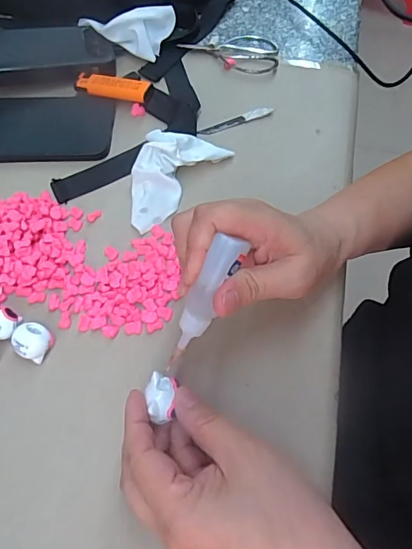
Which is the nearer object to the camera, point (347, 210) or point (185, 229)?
point (185, 229)

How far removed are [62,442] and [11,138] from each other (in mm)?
268

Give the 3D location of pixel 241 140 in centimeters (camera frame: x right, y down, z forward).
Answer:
(3.6, -13.4, 41.8)

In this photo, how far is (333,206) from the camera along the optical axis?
1.076 feet

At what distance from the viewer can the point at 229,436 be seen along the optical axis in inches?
10.39

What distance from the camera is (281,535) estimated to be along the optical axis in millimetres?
235

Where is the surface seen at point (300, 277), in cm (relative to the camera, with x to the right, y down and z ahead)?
(5.7, -0.1, 26.8)

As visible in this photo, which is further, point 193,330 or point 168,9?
point 168,9

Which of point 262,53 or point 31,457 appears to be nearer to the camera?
point 31,457

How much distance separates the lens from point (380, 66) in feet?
5.297

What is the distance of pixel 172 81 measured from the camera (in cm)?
45.4

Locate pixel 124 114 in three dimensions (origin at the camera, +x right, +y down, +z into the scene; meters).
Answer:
(-0.082, -0.164, 0.430)

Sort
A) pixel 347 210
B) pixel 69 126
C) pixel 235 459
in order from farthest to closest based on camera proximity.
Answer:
pixel 69 126 → pixel 347 210 → pixel 235 459

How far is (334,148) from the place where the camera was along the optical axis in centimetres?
41.3

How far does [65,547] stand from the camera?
0.290 metres

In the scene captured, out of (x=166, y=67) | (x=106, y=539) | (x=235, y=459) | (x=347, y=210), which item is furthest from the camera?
(x=166, y=67)

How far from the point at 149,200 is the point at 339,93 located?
9.57 inches

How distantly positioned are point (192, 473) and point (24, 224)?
0.220m

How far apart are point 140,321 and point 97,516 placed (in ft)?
0.372

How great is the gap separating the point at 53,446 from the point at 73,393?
0.031 m

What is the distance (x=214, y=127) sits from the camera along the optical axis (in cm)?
42.3

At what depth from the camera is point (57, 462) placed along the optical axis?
12.13 inches

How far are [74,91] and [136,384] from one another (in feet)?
1.005
